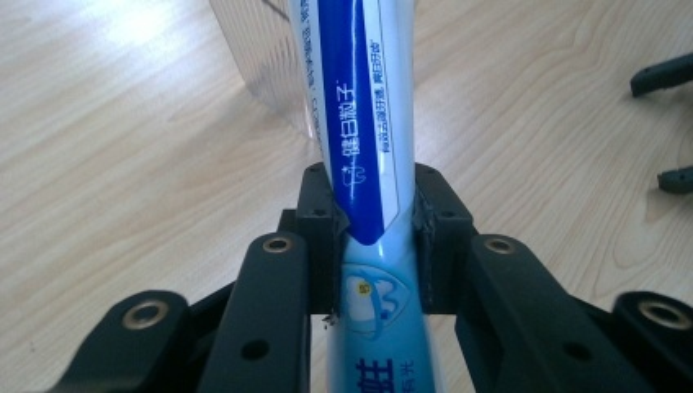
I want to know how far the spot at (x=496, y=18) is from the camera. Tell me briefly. About 31cm from the camera.
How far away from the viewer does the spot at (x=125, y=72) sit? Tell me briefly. About 28cm from the camera.
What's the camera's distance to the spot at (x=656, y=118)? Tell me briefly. Roughly 28cm from the viewpoint.
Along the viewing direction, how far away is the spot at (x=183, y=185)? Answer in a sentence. The depth is 24cm.
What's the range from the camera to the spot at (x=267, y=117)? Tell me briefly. Estimated at 27cm.
